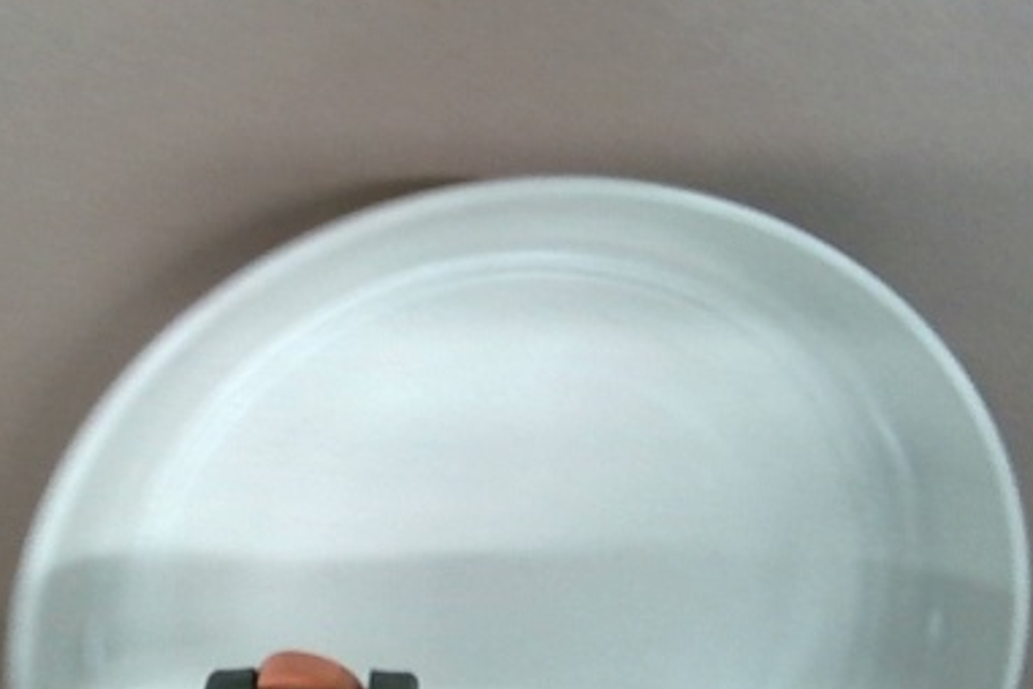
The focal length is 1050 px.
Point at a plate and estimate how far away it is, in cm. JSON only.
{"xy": [600, 454], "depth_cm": 21.2}
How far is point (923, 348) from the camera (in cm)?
18.8
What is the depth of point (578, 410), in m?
0.209
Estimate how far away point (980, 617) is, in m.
0.211
